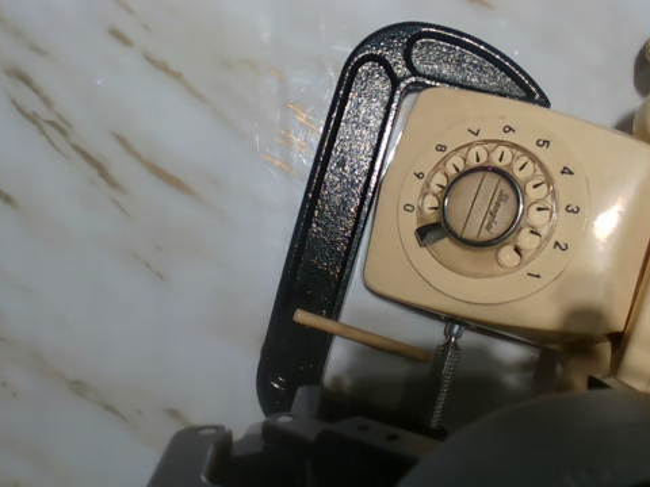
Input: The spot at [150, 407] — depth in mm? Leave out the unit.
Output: 434
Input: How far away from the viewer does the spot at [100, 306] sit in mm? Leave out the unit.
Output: 434
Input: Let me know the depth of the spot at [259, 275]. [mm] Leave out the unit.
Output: 429
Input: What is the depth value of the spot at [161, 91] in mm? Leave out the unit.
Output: 429
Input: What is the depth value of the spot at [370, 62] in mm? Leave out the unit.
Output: 413
